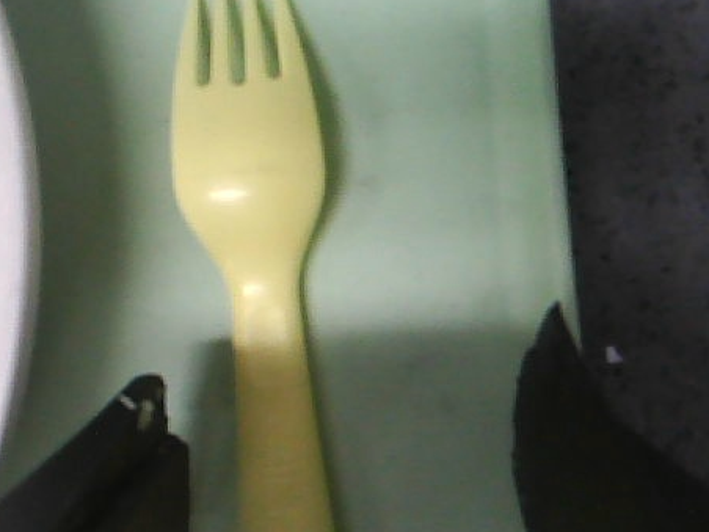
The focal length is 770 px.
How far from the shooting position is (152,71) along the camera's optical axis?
0.469 ft

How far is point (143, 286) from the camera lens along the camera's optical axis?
0.14 m

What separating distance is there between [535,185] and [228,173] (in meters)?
0.05

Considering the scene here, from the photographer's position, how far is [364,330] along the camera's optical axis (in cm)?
13.8

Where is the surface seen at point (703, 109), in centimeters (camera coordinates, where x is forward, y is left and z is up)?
(13.8, -6.1, 2.8)

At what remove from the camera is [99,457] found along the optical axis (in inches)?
3.50

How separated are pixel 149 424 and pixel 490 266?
0.215ft

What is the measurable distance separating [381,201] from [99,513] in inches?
2.93

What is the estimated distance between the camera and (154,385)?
0.11 metres

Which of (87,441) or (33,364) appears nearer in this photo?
(87,441)

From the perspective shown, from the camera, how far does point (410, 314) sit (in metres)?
0.14

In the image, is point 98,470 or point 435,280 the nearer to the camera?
point 98,470

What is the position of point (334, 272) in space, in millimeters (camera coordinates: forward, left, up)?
(139, 4, -1)

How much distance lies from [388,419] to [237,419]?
1.03 inches

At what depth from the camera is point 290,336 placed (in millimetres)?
134

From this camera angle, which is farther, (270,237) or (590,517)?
(270,237)

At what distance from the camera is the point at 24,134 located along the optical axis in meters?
0.12

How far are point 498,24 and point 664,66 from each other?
3.0cm

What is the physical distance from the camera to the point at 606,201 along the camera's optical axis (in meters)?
0.14

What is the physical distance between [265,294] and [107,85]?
51 millimetres

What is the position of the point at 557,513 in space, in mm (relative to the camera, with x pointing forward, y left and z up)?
(100, -25, -31)
